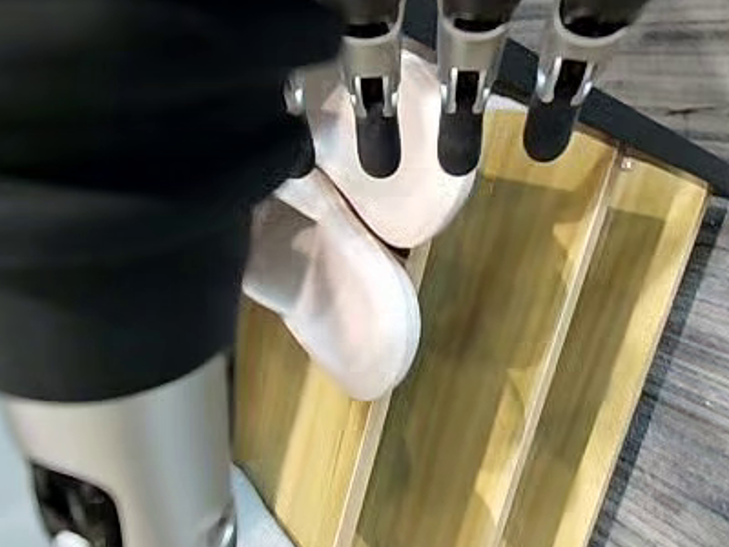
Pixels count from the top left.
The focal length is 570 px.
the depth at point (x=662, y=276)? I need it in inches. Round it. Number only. 22
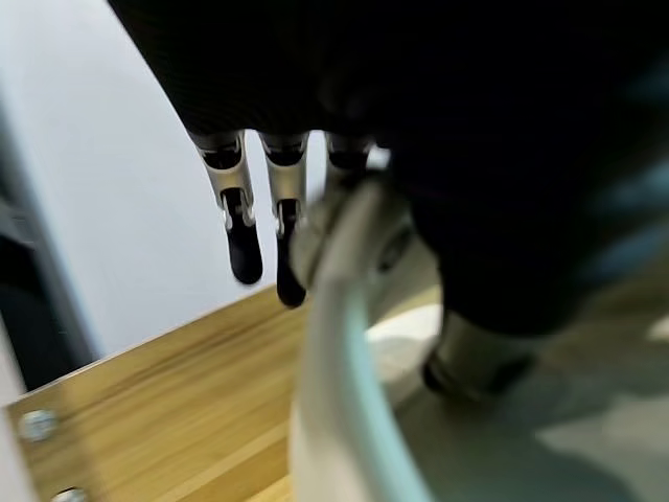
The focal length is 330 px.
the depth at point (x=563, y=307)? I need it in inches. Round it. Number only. 3
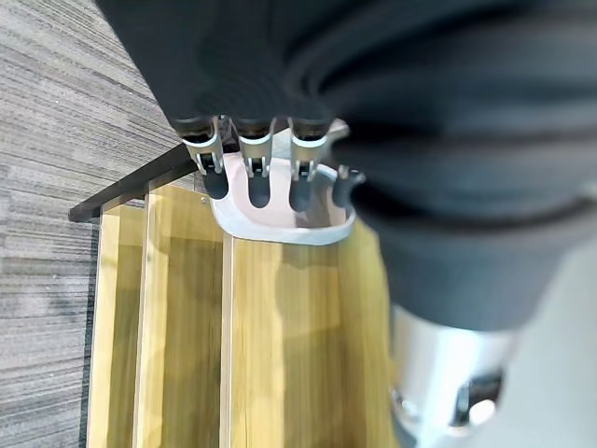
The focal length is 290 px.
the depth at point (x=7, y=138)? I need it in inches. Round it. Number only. 19
